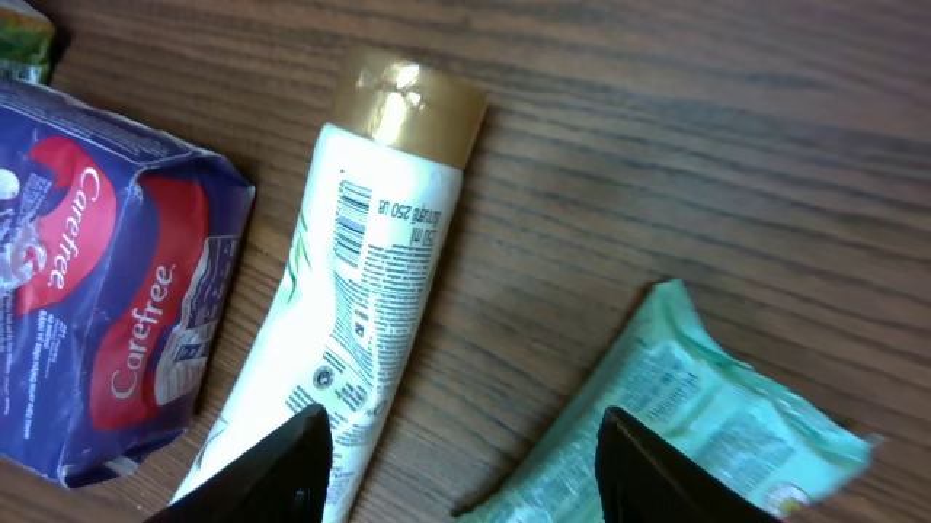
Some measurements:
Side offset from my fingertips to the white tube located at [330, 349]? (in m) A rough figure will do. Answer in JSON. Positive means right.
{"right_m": -0.05}
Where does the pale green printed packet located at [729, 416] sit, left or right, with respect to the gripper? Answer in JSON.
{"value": "right"}
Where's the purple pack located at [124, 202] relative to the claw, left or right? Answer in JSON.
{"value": "left"}
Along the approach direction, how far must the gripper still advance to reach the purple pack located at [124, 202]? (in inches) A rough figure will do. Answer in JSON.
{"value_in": 3}
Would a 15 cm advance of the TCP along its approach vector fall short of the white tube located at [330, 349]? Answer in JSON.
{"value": false}
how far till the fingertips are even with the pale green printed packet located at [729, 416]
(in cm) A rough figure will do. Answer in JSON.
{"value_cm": 4}
